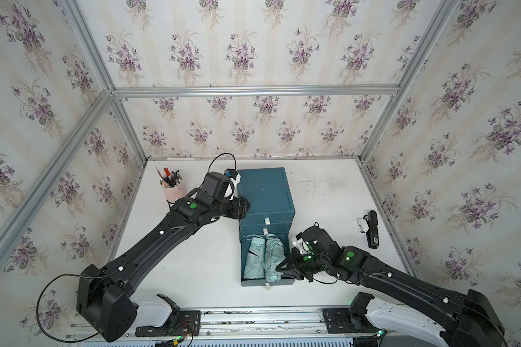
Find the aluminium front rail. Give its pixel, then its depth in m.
(296, 323), 0.763 m
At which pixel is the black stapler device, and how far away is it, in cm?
(373, 235), 91.4 cm
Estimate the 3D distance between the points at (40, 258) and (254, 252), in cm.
65.1
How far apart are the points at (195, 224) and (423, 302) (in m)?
0.50
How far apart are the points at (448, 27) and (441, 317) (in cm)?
89.0
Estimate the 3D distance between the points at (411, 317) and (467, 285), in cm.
36.2
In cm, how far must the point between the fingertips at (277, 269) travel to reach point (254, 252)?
12.9
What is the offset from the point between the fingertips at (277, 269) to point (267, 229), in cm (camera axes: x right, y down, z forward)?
-2.8, -11.6, 7.5
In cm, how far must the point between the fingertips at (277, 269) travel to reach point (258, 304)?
14.3
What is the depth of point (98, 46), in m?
0.84
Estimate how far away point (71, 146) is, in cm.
71.9
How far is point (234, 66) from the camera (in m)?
0.92
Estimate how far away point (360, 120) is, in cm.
110.7
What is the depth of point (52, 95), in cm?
68.8
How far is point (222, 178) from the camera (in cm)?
59.5
